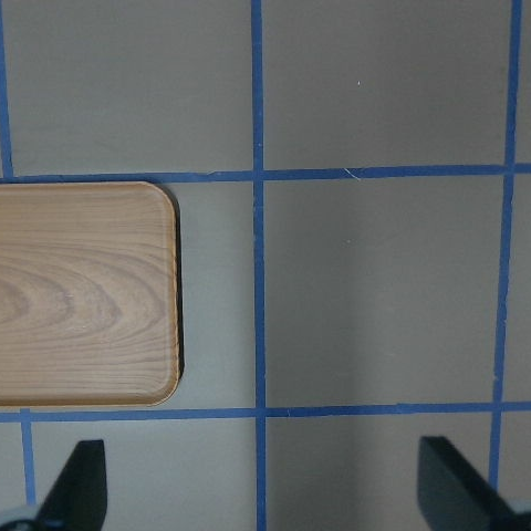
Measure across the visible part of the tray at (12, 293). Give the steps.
Physical size ≈ 22.3 cm
Opposite edges: (18, 185), (22, 405)
Size in pixels = sqrt((22 - 18)^2 + (405 - 185)^2) = 220 px
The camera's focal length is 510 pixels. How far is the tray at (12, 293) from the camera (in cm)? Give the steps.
Depth = focal length * physical size / size in pixels = 510 * 22.3 / 220 = 51.7 cm
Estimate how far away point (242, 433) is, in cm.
53.0
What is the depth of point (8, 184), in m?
0.50
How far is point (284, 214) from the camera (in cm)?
50.2
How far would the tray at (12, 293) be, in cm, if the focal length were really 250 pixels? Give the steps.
Depth = focal length * physical size / size in pixels = 250 * 22.3 / 220 = 25.3 cm
